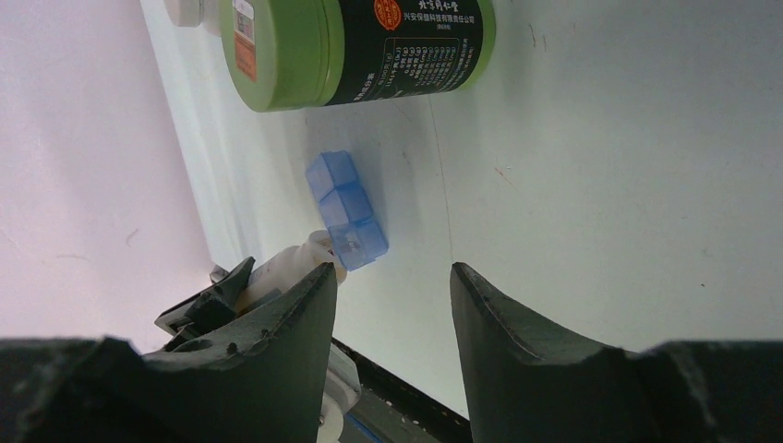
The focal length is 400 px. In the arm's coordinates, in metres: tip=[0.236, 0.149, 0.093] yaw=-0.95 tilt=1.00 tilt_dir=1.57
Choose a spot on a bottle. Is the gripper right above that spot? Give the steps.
Bottle: pixel (319, 53)
Going straight down, the gripper lands at: (521, 221)
Gap right in the image ≈ -0.021 m
Gap up in the image ≈ 0.075 m
Image right, in the arm's axes = (cos(yaw), sin(yaw)) = (cos(-0.95), sin(-0.95)) = (0.582, -0.813)
Image up, in the arm's axes = (-sin(yaw), cos(yaw)) = (0.813, 0.582)
Move = gap right * image right + gap up * image up = -0.021 * (0.582, -0.813) + 0.075 * (0.813, 0.582) = (0.049, 0.061) m
Goal = tip + move = (0.236, 0.149) + (0.049, 0.061) = (0.285, 0.210) m
Length of the move = sqrt(0.049^2 + 0.061^2) = 0.078 m
Lined up (within 0.02 m)? 0.078 >= 0.02, so no
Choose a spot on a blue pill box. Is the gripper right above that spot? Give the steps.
Blue pill box: pixel (360, 244)
Going straight down, the gripper lands at: (521, 221)
Gap right in the image ≈ -0.114 m
Gap up in the image ≈ -0.046 m
Image right, in the arm's axes = (cos(yaw), sin(yaw)) = (cos(-0.95), sin(-0.95)) = (0.582, -0.813)
Image up, in the arm's axes = (-sin(yaw), cos(yaw)) = (0.813, 0.582)
Move = gap right * image right + gap up * image up = -0.114 * (0.582, -0.813) + (-0.046) * (0.813, 0.582) = (-0.104, 0.066) m
Goal = tip + move = (0.236, 0.149) + (-0.104, 0.066) = (0.132, 0.215) m
Length of the move = sqrt((-0.104)^2 + 0.066^2) = 0.123 m
Lined up (within 0.02 m)? 0.123 >= 0.02, so no
